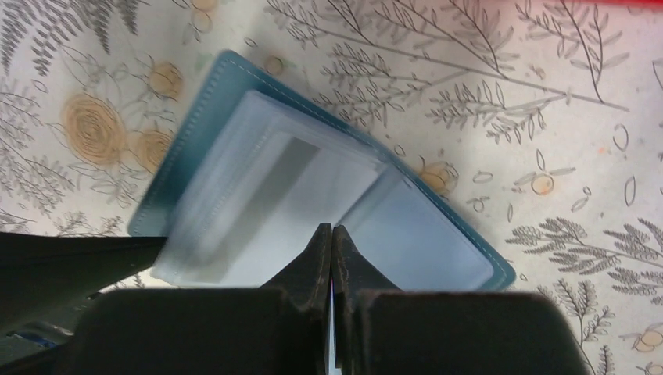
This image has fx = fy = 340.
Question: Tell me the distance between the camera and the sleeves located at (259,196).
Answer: It's about 133 millimeters away.

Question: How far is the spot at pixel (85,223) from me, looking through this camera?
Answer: Approximately 209 millimeters.

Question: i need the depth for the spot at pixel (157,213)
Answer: Maybe 146 millimeters.

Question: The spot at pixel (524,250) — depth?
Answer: It's roughly 161 millimeters from the lens.

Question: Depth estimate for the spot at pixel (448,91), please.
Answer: About 144 millimeters.

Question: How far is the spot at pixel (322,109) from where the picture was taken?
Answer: Around 156 millimeters.

